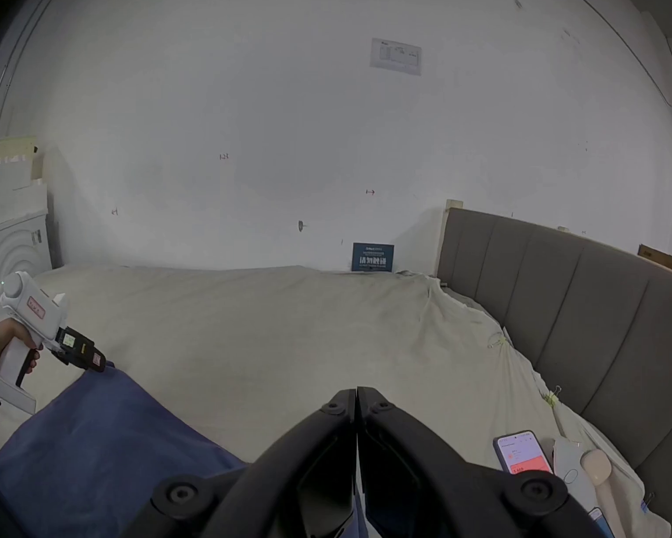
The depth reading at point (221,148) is 89cm.
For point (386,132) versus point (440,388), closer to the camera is point (440,388).
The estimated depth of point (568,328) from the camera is 32cm.
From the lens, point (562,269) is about 35cm away.
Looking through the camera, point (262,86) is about 82cm away.
